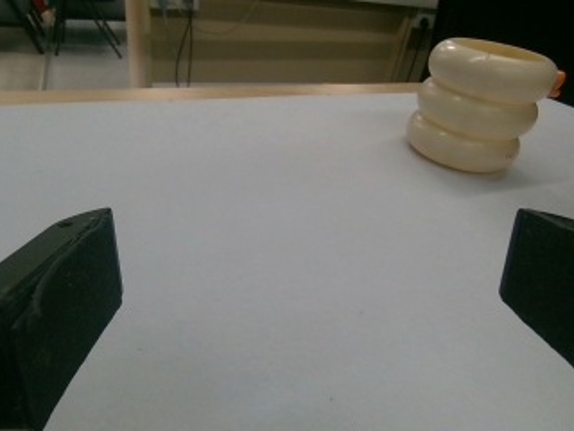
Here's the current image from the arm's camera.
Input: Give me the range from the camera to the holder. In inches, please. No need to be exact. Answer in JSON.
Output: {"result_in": 13}
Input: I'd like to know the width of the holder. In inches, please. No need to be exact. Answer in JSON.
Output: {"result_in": 4}
